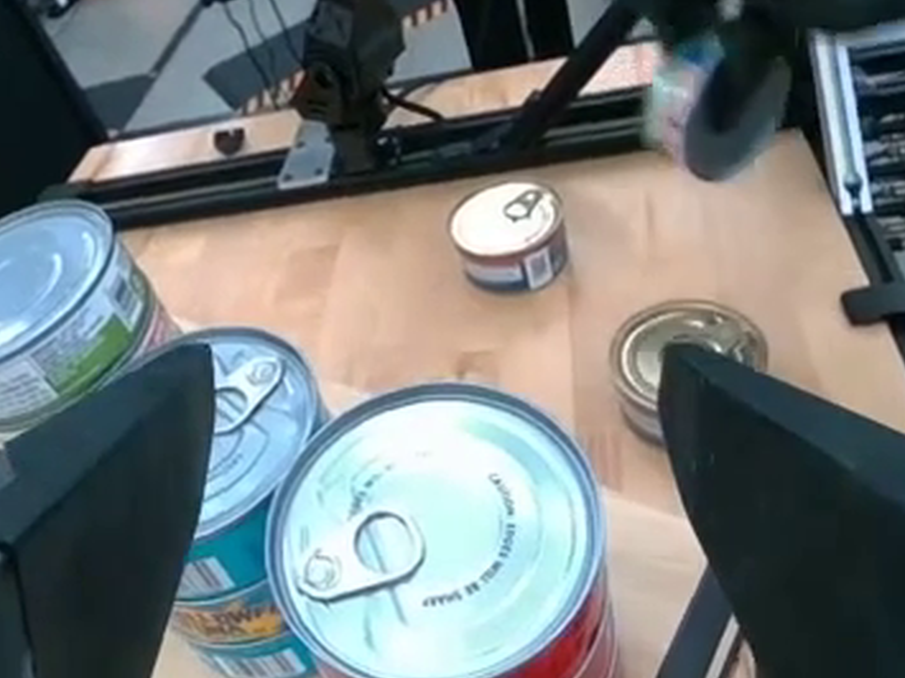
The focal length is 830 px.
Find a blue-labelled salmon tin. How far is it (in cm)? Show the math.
Location: (271, 406)
Opposite edges: (248, 329), (253, 581)
Size in the image = sqrt((253 - 248)^2 + (581 - 329)^2) = 252 px
Physical size ≈ 8.4 cm
Depth = focal length * physical size / size in the image = 830 * 8.4 / 252 = 27.7 cm
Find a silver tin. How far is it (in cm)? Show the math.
Location: (434, 528)
Opposite edges: (268, 536), (602, 536)
Size in the image = 602 - 268 = 334 px
Physical size ≈ 8.6 cm
Depth = focal length * physical size / size in the image = 830 * 8.6 / 334 = 21.4 cm
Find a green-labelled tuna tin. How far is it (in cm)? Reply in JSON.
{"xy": [26, 317], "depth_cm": 27.9}
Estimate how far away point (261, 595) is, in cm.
25.2
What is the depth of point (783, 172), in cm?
63.4
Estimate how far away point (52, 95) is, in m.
1.984
